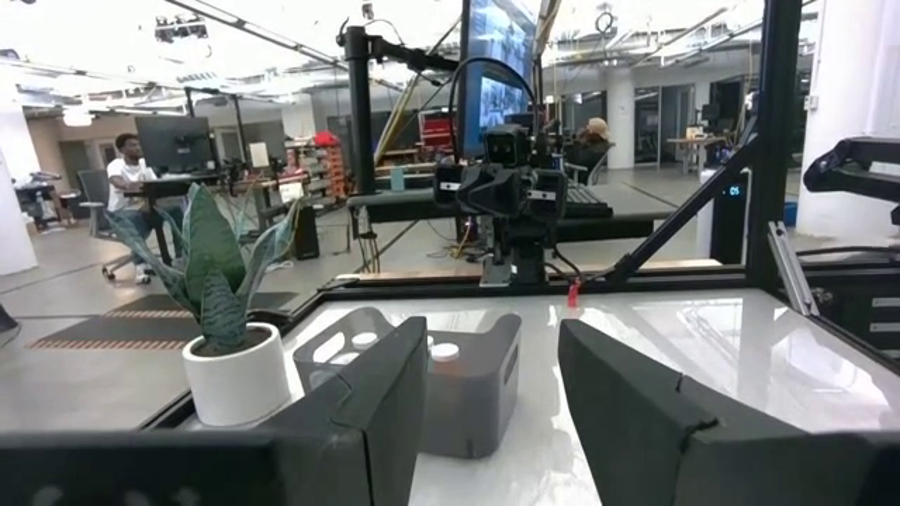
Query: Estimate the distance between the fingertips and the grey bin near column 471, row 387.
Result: 24.6 centimetres
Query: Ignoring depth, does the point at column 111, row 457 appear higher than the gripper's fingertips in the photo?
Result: no
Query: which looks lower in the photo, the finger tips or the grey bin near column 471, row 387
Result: the grey bin near column 471, row 387
